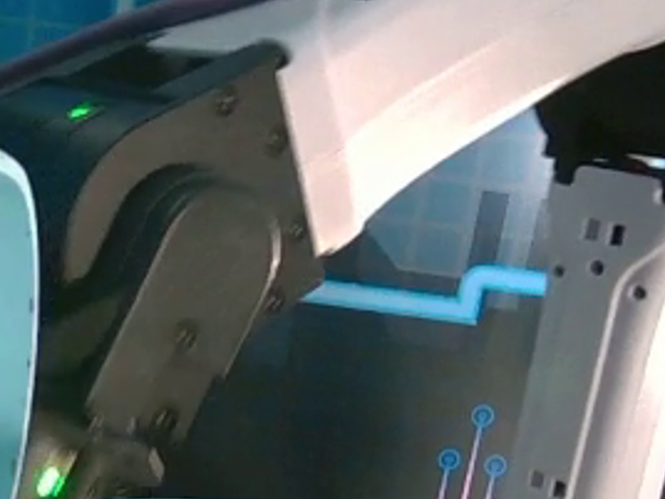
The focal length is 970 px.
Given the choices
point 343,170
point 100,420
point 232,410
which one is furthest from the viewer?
point 232,410

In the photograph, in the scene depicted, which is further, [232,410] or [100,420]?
[232,410]

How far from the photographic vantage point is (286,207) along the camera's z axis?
0.225 m

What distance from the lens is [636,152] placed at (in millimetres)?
379

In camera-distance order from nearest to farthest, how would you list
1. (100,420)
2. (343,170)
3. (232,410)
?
(100,420) → (343,170) → (232,410)

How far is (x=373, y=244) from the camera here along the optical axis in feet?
2.416

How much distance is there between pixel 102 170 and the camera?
0.617 ft

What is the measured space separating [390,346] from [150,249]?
573mm

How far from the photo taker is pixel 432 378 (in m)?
0.759

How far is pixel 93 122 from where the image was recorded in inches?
7.93

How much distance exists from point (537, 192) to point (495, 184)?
0.103ft

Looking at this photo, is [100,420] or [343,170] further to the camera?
[343,170]

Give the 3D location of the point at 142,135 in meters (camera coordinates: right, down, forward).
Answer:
(-0.038, -0.023, 0.193)

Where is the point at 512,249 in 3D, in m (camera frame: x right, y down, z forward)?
(0.131, 0.002, 0.749)

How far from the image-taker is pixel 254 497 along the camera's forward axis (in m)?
0.762

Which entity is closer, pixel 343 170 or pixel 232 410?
pixel 343 170

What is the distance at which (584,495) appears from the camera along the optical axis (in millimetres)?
391

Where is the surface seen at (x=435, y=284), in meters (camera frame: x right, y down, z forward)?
(0.075, 0.028, 0.747)

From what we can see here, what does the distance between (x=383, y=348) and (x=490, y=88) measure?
486mm

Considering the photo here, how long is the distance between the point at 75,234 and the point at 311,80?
0.071m

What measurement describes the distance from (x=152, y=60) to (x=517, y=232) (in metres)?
0.540

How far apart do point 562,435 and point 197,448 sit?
0.414 metres

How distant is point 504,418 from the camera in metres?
0.770
